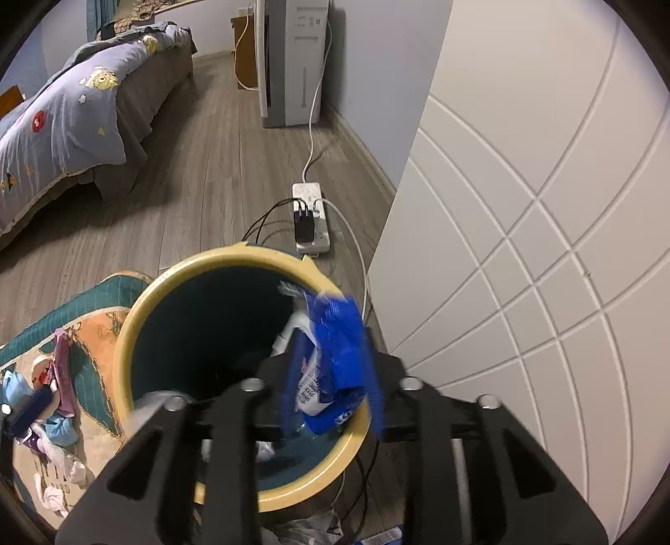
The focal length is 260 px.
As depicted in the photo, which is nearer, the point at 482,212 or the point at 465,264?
the point at 482,212

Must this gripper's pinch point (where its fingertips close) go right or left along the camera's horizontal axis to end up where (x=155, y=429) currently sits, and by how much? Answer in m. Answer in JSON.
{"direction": "left", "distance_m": 0.054}

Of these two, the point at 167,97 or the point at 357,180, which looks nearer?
the point at 357,180

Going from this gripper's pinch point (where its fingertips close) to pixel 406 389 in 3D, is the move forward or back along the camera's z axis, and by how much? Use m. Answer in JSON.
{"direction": "back", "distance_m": 0.052}

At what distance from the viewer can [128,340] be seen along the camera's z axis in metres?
0.197

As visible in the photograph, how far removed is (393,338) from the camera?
17.26 inches

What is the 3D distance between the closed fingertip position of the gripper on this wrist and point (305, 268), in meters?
0.135

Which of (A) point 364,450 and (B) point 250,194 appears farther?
(B) point 250,194

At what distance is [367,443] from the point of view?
0.390 metres

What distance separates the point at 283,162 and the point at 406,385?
2.706 ft

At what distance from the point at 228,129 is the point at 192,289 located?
92.8cm

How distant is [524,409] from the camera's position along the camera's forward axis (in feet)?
0.508

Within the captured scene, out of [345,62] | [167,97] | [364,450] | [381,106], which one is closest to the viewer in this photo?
[364,450]

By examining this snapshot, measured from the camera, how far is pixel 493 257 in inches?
7.47

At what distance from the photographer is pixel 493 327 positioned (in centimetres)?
19.9

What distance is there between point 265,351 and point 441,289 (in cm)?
27.9

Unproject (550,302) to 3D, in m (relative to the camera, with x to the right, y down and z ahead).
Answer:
(0.156, 0.019, 0.134)

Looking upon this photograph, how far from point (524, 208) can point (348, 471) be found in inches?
18.24

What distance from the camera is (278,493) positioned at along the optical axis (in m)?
0.149

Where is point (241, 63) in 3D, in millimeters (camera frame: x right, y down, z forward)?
(-514, -1202, 1032)

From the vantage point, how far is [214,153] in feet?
2.602

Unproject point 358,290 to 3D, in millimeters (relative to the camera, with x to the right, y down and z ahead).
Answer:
(58, 33, 552)

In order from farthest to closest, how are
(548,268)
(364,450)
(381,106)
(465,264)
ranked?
(381,106) → (364,450) → (465,264) → (548,268)

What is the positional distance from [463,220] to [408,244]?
121mm

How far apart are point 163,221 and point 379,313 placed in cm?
62.9

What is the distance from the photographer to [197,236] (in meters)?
0.595

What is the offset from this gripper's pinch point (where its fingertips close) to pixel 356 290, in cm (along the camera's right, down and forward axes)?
(5.2, -0.4, 42.2)
